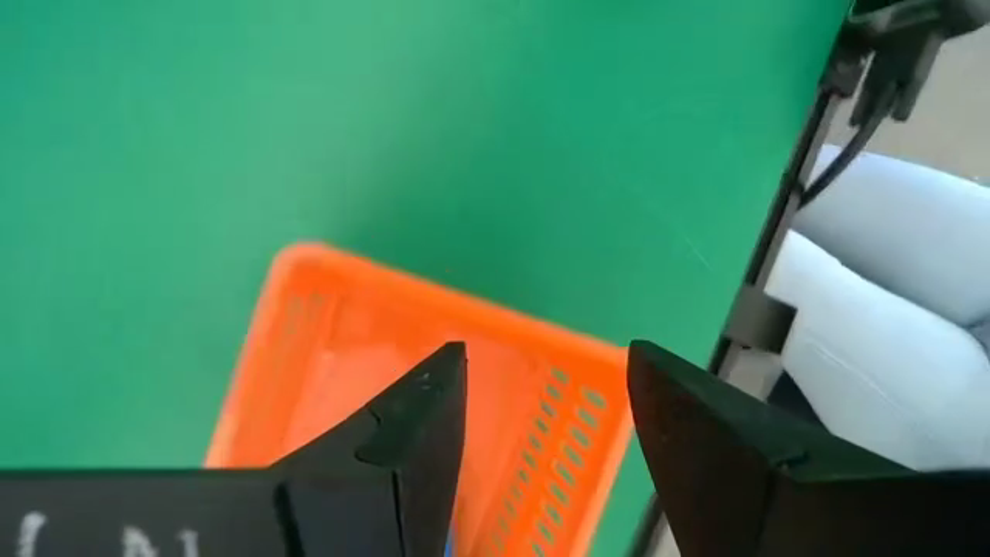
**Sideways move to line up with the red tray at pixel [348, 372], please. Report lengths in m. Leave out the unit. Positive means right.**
-0.070

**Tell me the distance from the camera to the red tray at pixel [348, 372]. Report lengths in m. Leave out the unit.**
0.198

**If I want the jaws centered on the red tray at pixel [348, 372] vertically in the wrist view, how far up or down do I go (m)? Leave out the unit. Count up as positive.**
-0.046

